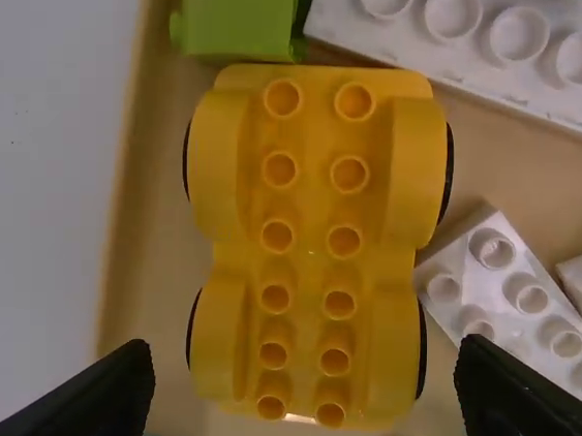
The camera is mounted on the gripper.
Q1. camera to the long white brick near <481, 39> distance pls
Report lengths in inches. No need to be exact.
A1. Approximately 4 in.

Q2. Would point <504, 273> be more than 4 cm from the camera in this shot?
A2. Yes.

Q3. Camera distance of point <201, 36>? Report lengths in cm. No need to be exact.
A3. Approximately 10 cm.

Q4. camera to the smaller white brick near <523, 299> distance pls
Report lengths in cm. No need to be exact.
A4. Approximately 11 cm.

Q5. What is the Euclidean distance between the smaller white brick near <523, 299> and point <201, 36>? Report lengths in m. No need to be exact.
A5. Approximately 0.11 m.

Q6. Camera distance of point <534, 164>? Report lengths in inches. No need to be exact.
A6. Approximately 4 in.

